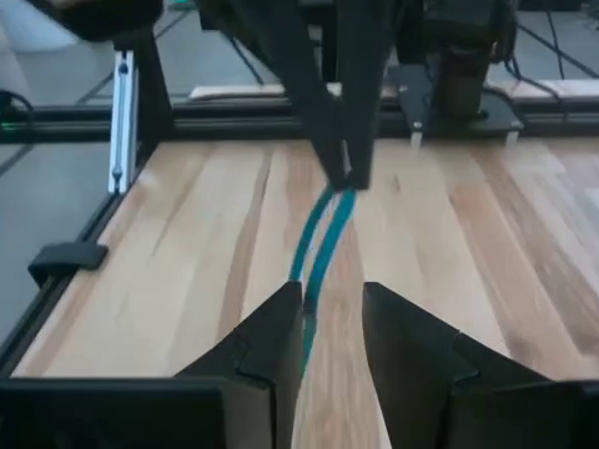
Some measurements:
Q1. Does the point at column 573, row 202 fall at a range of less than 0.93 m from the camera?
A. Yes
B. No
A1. A

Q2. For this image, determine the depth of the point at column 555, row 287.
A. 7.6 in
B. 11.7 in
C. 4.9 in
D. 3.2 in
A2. B

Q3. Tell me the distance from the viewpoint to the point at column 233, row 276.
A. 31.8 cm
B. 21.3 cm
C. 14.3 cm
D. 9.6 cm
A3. A

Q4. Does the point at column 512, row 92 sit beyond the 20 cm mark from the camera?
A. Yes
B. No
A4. A

